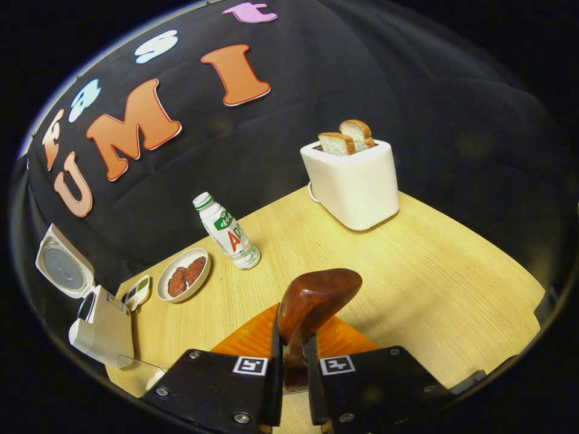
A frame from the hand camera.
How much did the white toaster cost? The photo can't tell me what the toaster cost.
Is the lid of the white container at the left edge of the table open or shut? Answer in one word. Open
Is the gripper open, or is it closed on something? It looks closed on a brown, glossy object.
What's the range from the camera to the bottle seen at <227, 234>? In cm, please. 36
